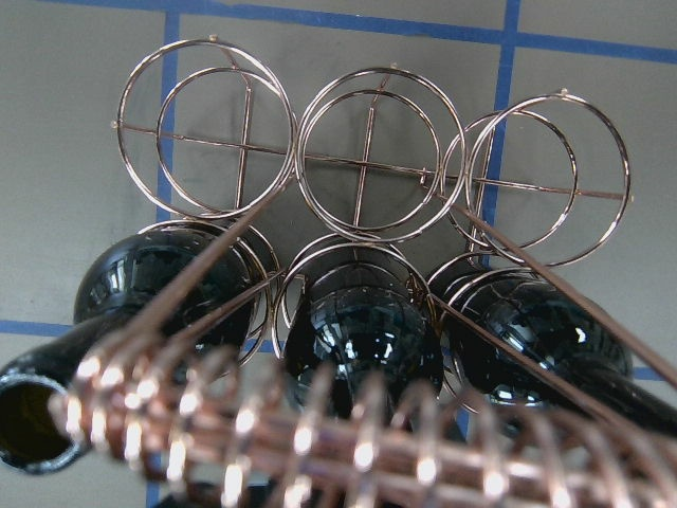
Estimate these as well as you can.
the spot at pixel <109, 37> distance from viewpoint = 0.340 m
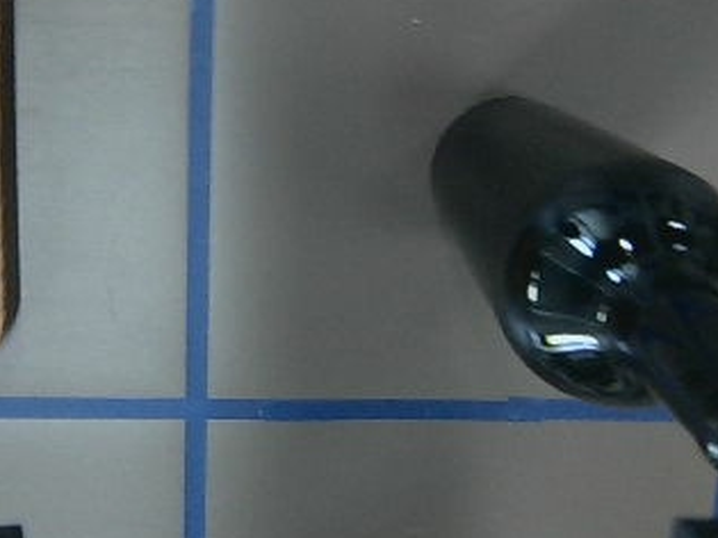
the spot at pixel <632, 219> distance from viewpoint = 0.299 m
